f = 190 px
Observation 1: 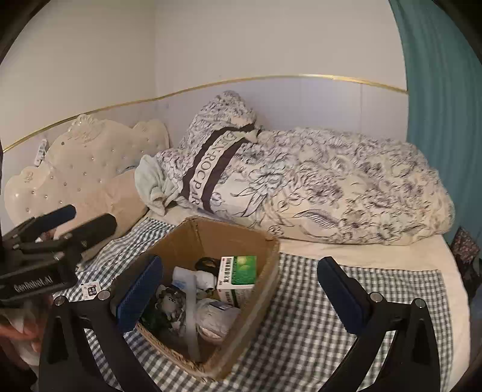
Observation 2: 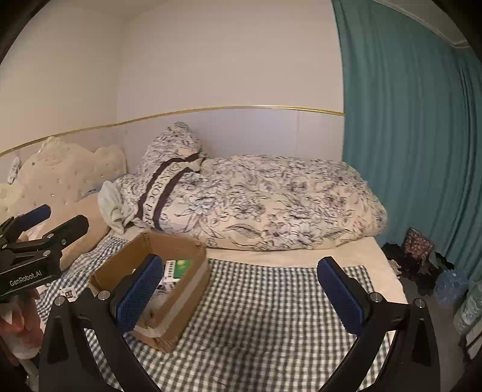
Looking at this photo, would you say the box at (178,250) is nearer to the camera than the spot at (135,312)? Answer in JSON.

{"answer": false}

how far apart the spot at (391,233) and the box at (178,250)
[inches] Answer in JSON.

{"answer_in": 70.7}

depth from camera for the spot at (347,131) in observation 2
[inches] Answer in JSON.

{"answer_in": 43.1}

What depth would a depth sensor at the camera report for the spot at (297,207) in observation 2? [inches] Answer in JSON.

{"answer_in": 27.7}

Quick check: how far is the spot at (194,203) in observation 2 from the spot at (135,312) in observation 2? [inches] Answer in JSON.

{"answer_in": 25.0}

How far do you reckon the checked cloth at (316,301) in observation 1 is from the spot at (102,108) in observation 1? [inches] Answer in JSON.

{"answer_in": 69.3}

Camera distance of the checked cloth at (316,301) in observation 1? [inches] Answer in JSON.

{"answer_in": 13.8}

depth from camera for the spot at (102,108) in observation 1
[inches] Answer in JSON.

{"answer_in": 41.2}

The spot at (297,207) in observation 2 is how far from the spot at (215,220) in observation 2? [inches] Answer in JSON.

{"answer_in": 12.4}

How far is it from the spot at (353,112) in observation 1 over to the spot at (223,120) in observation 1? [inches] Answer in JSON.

{"answer_in": 30.9}

